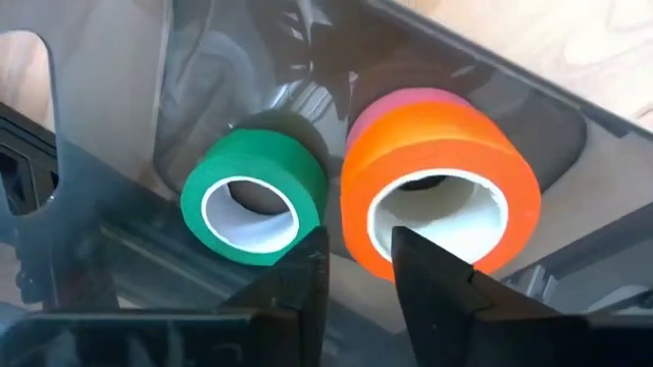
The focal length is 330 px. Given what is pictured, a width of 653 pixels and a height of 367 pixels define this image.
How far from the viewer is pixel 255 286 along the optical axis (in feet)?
0.212

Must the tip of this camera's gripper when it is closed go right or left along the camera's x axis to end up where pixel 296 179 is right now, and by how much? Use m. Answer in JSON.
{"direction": "left", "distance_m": 0.023}

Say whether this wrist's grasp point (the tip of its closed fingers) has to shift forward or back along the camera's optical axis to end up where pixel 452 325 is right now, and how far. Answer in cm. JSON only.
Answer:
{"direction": "back", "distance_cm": 4.6}

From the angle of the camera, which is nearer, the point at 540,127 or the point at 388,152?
the point at 388,152

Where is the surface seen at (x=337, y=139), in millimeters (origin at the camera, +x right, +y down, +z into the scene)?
(4, -22, 152)

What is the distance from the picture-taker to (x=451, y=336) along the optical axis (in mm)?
65

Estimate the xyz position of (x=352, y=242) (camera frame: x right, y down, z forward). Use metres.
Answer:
(0.009, 0.020, 0.120)

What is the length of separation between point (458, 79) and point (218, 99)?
0.335 feet

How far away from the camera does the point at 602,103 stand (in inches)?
5.42

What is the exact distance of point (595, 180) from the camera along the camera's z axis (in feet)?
0.525

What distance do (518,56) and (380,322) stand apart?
17.8 cm

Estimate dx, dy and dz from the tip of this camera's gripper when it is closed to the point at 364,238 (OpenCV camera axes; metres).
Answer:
(0.003, -0.001, 0.009)

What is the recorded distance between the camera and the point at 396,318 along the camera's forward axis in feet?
0.727

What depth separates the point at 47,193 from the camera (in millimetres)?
145

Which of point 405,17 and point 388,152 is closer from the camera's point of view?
point 388,152

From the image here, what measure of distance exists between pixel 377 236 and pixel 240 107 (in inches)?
3.22

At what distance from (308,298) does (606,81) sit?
0.150 metres

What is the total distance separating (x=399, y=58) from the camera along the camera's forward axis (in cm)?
13.1

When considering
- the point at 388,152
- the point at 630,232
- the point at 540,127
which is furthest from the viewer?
the point at 630,232

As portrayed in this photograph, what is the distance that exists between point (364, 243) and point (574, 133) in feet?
0.356

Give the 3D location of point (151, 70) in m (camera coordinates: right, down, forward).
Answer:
(-0.075, -0.049, 0.139)

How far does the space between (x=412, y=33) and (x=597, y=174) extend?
11.6cm

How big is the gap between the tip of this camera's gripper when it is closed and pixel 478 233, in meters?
0.049

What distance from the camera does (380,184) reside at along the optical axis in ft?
0.351

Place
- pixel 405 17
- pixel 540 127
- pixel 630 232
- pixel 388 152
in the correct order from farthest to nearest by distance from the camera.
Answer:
1. pixel 630 232
2. pixel 540 127
3. pixel 405 17
4. pixel 388 152

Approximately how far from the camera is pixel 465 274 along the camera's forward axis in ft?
0.230
